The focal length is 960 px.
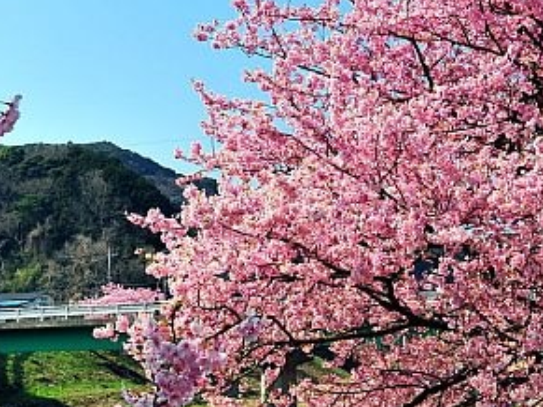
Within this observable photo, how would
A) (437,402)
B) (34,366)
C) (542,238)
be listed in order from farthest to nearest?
(34,366) > (437,402) > (542,238)

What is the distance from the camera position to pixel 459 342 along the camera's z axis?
29.1ft

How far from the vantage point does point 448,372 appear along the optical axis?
921 centimetres

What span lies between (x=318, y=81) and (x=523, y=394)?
4.21 meters

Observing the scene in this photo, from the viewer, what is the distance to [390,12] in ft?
32.8

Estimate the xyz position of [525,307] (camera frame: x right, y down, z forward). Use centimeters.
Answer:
(207, 86, 800)

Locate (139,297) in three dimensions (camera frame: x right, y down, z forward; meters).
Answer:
(-1.55, 1.10, 11.10)

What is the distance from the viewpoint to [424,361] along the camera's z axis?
9.34 meters

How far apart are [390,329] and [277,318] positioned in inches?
40.3

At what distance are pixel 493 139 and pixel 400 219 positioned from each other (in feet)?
6.41

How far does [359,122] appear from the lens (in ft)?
26.6

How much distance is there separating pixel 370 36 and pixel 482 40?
113cm

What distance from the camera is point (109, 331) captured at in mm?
9608

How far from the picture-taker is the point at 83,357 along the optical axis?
65.4 metres

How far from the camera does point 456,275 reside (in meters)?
7.87

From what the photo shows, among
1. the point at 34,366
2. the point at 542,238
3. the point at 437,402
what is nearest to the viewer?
the point at 542,238

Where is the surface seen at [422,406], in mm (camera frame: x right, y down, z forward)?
(1419, 1906, 9024)

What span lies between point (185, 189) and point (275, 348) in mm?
1942

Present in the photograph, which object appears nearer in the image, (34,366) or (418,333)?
(418,333)

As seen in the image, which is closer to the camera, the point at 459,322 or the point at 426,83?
the point at 459,322

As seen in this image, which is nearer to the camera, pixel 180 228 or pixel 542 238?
pixel 542 238

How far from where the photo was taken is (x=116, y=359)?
66.7 meters

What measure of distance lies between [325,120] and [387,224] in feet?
5.98
